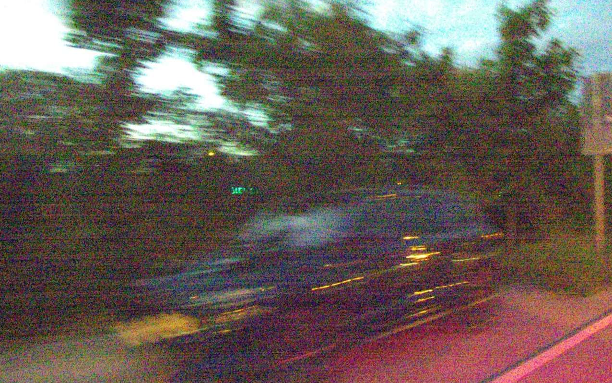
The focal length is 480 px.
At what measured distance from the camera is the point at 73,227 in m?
6.60

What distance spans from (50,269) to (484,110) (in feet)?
37.8

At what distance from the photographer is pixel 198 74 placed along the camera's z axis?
337 inches

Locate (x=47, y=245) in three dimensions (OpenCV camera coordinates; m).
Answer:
(-3.76, 0.76, 6.77)

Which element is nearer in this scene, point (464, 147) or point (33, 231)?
point (33, 231)

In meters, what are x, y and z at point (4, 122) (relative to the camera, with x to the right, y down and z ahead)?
(-4.02, -0.89, 6.16)

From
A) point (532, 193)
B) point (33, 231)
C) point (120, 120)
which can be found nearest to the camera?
point (33, 231)

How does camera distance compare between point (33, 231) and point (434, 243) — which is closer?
point (434, 243)

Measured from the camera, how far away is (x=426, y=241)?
465cm

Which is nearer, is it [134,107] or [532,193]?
[134,107]

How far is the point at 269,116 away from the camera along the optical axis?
334 inches

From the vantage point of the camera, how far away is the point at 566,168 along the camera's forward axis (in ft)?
52.2

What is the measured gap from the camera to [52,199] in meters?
6.70

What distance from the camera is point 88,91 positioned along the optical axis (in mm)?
7445

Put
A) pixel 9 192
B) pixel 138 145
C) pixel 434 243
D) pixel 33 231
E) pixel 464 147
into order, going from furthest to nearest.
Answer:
pixel 464 147 → pixel 138 145 → pixel 9 192 → pixel 33 231 → pixel 434 243

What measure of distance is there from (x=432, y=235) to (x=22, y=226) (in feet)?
19.8

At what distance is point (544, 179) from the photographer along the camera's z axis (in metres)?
16.3

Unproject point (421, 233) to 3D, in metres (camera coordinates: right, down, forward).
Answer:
(1.17, 0.40, 4.90)

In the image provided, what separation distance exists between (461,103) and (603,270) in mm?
5942

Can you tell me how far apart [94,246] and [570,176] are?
14.9m

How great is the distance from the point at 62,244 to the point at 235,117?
4.13 metres

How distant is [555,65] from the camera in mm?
13378

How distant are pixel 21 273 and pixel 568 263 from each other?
9.32 meters
